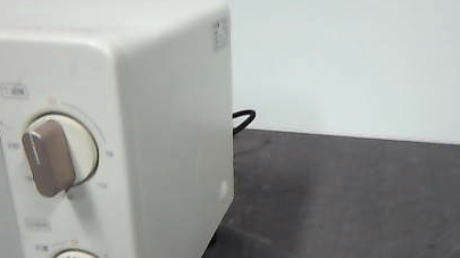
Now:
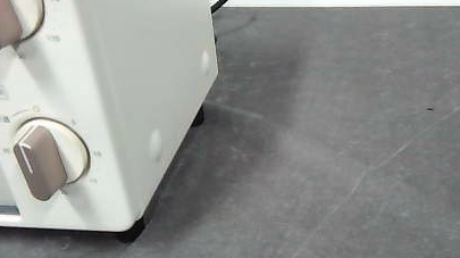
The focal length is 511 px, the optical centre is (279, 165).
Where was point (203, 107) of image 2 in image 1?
[217, 230]
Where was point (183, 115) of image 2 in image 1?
[199, 241]
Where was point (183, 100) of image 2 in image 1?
[201, 228]
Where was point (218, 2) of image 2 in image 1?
[238, 127]
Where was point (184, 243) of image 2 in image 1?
out of view
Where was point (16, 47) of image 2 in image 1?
[67, 189]
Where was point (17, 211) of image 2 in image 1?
out of view
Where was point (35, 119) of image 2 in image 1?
[71, 251]
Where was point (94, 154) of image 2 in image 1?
out of view
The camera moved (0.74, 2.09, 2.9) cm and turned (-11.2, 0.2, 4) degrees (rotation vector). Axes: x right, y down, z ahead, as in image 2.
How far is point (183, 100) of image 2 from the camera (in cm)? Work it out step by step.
Same point in image 1: (201, 228)
Lens distortion: small
Corrected for the turn = (201, 228) rotated by (11.2, -0.2, -4) degrees = (201, 133)
Parallax in y = 133 − 100 = 33 px
Pixels from centre = 133 − 165 = -32 px
Depth = (focal length × move down − pixels from centre × move ahead) ÷ parallax = (511 × 2.09 − (-32) × 2.9) ÷ 33 = (1067.99 − (-92.8)) ÷ 33 = 1160.79 ÷ 33 = 35.2 cm
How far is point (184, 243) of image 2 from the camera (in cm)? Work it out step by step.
Same point in image 1: out of view, so can't triangulate
Depth by eye ≈ 31.0 cm
